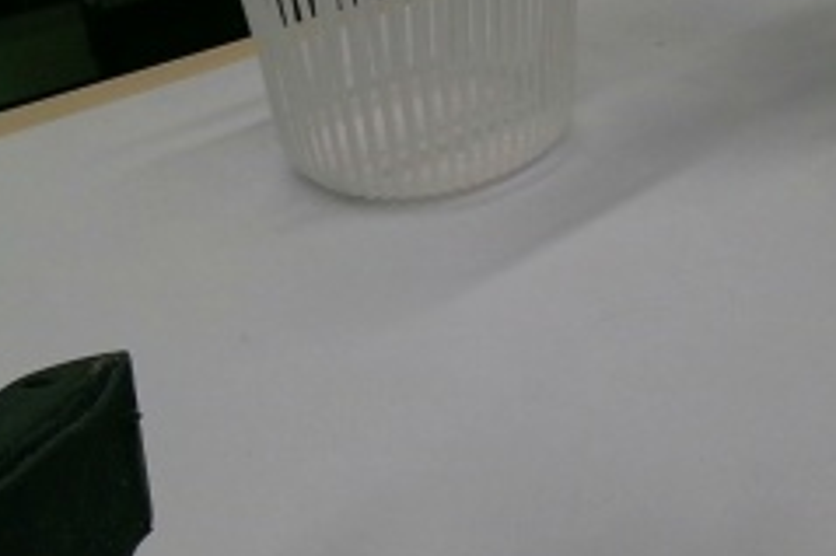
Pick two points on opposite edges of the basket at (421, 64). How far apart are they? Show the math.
Real size ≈ 12.2 cm
Edges: (264, 78), (575, 78)
Size in the image = 575 − 264 = 311 px
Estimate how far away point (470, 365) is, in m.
0.223
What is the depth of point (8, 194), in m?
0.323
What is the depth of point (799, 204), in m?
0.281
